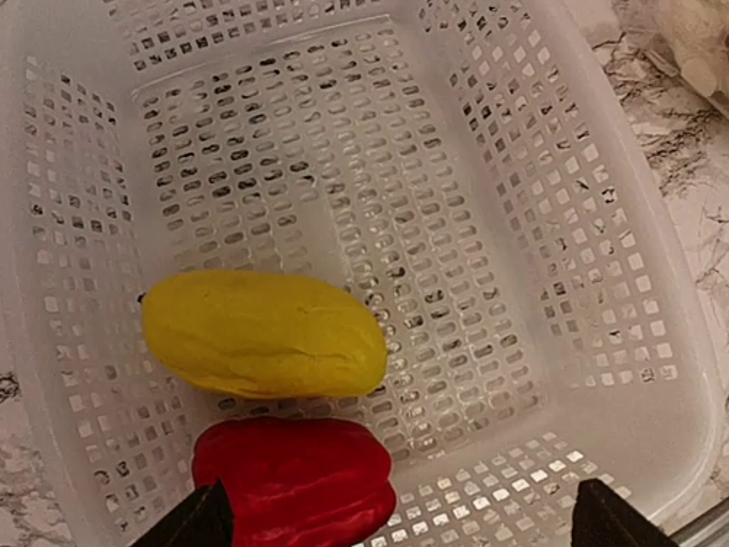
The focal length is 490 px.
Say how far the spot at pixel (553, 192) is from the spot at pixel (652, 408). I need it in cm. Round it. 11
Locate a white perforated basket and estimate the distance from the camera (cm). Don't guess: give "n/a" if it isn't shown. (678, 335), 17 cm
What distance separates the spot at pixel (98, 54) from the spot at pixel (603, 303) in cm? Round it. 30
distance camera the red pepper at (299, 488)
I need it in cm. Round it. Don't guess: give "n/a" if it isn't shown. 19
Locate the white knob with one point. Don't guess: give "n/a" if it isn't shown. n/a
